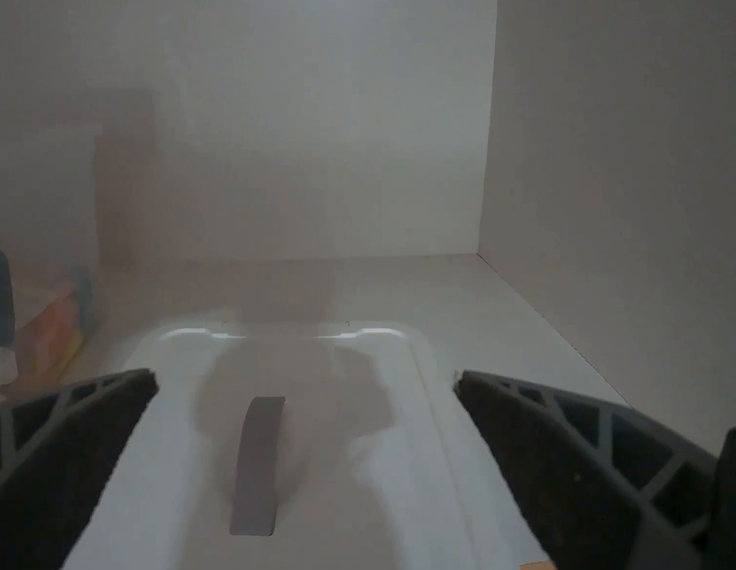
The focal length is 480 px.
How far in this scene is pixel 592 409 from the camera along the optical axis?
0.279ft

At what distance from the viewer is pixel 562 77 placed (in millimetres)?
490

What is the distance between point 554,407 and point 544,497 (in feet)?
0.051

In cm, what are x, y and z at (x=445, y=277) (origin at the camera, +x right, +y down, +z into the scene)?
(10.9, -0.9, 67.0)

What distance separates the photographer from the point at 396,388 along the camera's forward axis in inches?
16.44

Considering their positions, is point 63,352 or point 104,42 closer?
point 63,352

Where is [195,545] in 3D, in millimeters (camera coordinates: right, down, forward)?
(-98, 155, 265)

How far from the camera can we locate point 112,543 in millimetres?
258

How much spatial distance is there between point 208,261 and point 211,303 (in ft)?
0.496

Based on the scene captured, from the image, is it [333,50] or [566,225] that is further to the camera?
[333,50]

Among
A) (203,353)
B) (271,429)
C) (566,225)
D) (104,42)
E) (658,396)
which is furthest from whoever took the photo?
(104,42)

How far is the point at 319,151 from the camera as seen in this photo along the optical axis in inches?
26.28

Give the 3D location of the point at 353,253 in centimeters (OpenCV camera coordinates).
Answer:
(-2.0, -4.8, 74.2)

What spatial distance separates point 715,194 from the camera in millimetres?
318

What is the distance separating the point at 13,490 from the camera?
60mm

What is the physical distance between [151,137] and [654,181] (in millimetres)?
607

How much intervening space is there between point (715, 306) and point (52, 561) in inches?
15.61

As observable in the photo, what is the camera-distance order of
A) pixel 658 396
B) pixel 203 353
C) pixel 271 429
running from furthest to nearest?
1. pixel 203 353
2. pixel 658 396
3. pixel 271 429

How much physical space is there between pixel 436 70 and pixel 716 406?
51.9cm

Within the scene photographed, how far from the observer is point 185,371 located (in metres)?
0.424

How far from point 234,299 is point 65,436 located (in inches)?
20.79

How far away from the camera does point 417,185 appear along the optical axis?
709 millimetres

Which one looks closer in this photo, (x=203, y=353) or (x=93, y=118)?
(x=203, y=353)
